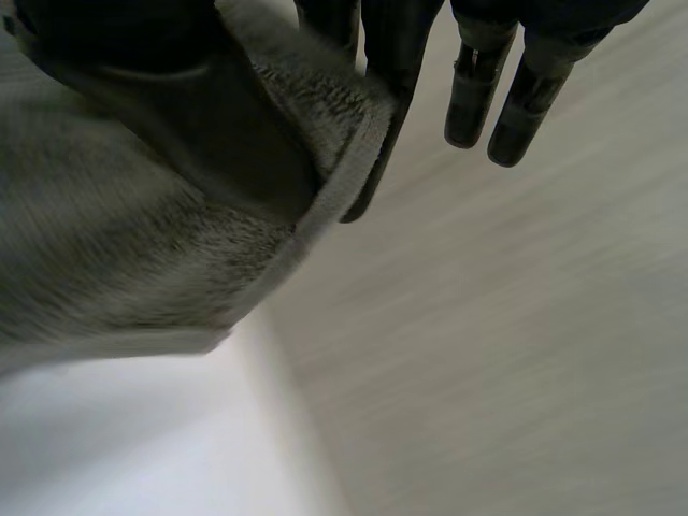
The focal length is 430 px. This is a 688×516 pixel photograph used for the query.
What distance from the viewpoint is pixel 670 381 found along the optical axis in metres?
0.516

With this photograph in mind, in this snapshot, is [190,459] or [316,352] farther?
[316,352]

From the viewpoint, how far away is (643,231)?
544 millimetres

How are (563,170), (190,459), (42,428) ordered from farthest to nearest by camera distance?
(563,170) > (190,459) > (42,428)

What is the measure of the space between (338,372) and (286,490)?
0.574 feet

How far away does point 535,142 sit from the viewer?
0.598 metres

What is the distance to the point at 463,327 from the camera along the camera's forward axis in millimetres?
599

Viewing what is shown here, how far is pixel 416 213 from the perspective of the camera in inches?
25.20

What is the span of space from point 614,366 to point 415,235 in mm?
309

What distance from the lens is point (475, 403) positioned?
582mm

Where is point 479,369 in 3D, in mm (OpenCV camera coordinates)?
(194, 159, 586)

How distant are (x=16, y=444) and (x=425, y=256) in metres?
0.504

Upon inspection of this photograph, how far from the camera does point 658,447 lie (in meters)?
0.512

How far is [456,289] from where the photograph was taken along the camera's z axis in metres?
0.608

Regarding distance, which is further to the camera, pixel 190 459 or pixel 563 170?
pixel 563 170

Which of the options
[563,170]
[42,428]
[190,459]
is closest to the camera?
[42,428]

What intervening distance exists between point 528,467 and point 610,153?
434 mm

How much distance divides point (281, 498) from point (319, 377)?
0.560 feet

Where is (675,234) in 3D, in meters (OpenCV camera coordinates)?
(0.426, -0.025, 0.533)

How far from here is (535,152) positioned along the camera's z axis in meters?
0.598

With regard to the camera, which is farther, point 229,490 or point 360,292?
point 360,292

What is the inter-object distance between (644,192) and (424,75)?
1.155 feet

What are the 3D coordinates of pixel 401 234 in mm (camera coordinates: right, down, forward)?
(93, -30, 643)
